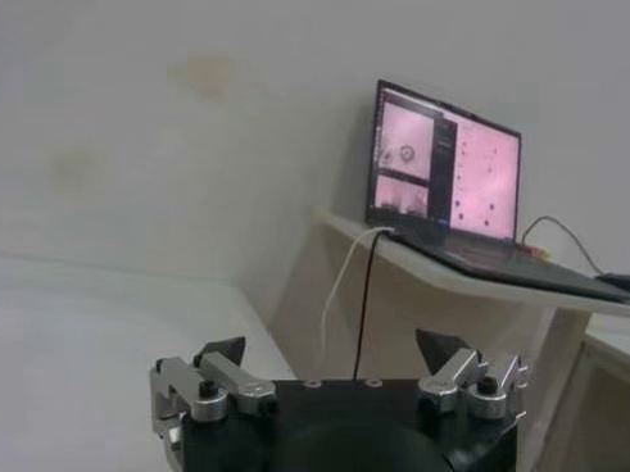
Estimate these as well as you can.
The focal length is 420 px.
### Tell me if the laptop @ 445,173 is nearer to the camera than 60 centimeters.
no

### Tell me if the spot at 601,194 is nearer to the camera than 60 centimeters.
no

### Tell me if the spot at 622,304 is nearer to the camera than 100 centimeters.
yes

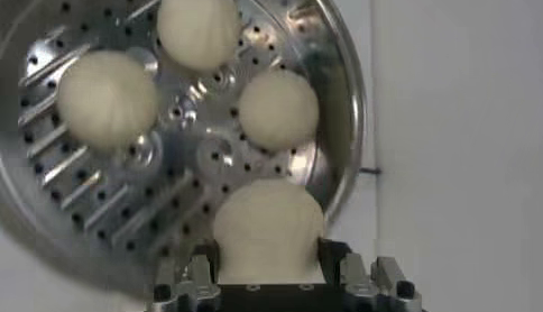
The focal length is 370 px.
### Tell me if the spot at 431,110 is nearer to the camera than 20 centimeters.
no

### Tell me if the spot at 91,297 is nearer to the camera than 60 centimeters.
yes

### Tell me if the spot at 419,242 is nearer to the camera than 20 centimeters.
no

